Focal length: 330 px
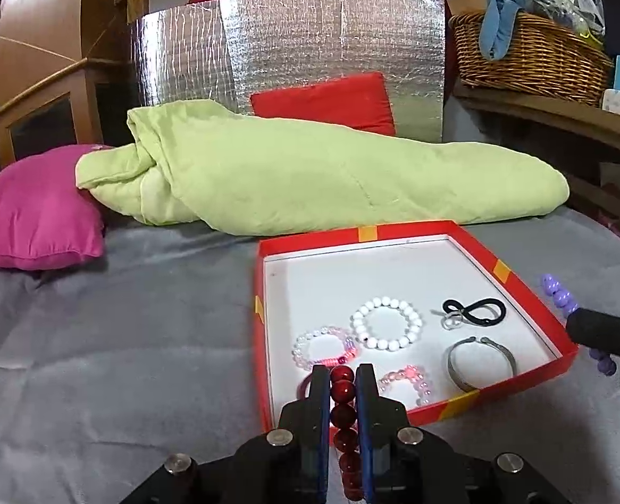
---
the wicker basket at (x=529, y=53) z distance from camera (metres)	0.54
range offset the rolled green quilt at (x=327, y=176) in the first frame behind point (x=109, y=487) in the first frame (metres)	0.29
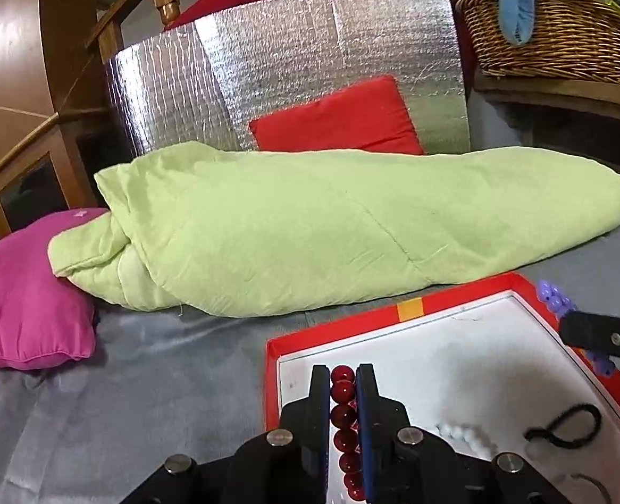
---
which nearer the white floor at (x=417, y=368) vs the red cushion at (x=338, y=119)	white floor
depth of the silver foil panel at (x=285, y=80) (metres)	0.81
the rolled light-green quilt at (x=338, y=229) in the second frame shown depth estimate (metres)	0.34
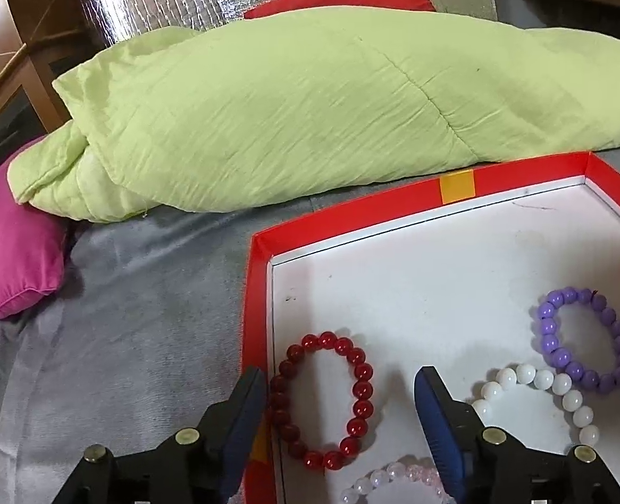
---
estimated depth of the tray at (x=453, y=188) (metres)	0.20
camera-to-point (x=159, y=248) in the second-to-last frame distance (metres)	0.33
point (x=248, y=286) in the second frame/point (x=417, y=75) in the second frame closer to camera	point (x=248, y=286) in the second frame
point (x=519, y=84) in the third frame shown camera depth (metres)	0.21
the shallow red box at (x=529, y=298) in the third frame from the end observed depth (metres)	0.27
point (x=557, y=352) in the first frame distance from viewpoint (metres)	0.23
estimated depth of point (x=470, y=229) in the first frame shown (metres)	0.47
